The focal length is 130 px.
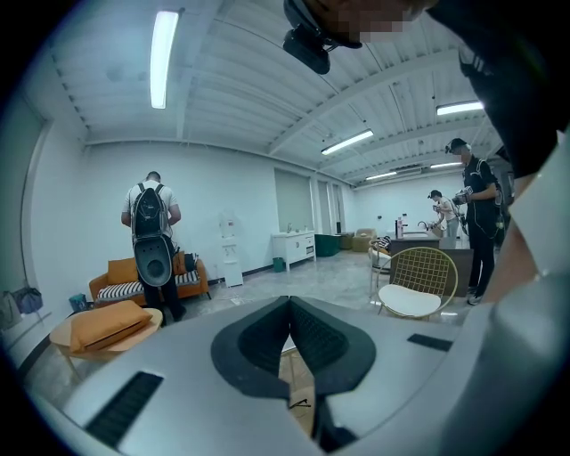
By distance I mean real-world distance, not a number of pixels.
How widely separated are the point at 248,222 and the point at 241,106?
2095 mm

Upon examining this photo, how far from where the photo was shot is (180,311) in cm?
120.2

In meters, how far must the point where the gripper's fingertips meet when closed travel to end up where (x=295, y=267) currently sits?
2.994

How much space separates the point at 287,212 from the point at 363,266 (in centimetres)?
220.3

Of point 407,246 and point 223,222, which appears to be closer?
point 407,246

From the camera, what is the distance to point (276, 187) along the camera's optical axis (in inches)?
128.78

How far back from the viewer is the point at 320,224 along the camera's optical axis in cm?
422.5

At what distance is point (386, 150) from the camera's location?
2.993 m

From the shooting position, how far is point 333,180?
478.5 centimetres

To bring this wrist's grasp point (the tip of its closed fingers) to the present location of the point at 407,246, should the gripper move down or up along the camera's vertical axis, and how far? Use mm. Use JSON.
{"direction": "down", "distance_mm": 109}

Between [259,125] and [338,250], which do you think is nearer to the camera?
[259,125]

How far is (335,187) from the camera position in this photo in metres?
4.910

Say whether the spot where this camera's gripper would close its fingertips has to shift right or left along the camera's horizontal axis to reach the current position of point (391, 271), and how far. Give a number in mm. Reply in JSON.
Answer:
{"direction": "right", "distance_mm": 1028}

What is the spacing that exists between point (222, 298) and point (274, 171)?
2972mm

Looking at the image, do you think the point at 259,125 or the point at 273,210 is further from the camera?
the point at 273,210

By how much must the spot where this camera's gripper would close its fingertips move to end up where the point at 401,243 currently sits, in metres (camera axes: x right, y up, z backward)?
(1.071, -0.088, -0.950)

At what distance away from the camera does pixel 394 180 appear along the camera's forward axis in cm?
426.2

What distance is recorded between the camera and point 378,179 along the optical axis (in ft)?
15.136

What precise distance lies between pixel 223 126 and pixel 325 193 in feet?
12.092

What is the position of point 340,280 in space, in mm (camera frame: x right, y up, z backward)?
(885, -861, -2093)

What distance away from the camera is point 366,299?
142.3 cm

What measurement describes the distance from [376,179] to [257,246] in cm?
514.3

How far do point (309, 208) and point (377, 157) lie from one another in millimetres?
2715

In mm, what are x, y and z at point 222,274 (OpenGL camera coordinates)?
(-1236, -873, -2338)

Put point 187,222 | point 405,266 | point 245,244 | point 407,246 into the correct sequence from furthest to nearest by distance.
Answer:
1. point 245,244
2. point 187,222
3. point 407,246
4. point 405,266

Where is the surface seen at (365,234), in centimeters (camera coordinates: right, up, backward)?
(243.3, -18.7, -387.8)

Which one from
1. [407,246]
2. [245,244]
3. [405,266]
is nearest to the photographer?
[405,266]
